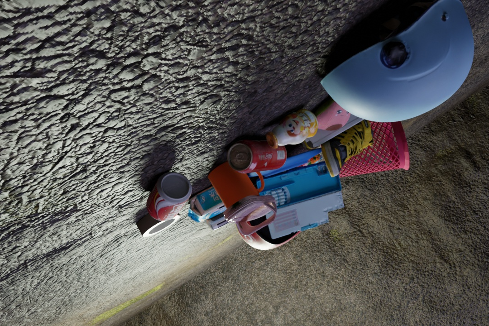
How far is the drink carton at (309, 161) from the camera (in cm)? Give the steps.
Opposite edges: (297, 166), (321, 154)
Real size parallel to the image plane: about 8.8 cm
Apparent size = sqrt((321 - 297)^2 + (166 - 154)^2) = 27 px
Focal length: about 420 px
Depth = focal length * real size / apparent size = 420 * 8.8 / 27 = 136.9 cm
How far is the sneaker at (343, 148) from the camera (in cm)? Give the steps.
Opposite edges: (325, 162), (372, 133)
Real size parallel to the image plane: about 14.0 cm
Apparent size = sqrt((372 - 325)^2 + (162 - 133)^2) = 55 px
Depth = focal length * real size / apparent size = 420 * 14.0 / 55 = 106.9 cm
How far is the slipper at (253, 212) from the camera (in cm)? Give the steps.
Opposite edges: (228, 221), (272, 196)
Real size parallel to the image plane: about 11.3 cm
Apparent size = sqrt((272 - 228)^2 + (221 - 196)^2) = 51 px
Depth = focal length * real size / apparent size = 420 * 11.3 / 51 = 93.1 cm
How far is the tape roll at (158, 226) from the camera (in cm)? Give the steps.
Opposite edges: (142, 234), (179, 216)
Real size parallel to the image plane: about 9.7 cm
Apparent size = sqrt((179 - 142)^2 + (234 - 216)^2) = 41 px
Depth = focal length * real size / apparent size = 420 * 9.7 / 41 = 99.4 cm
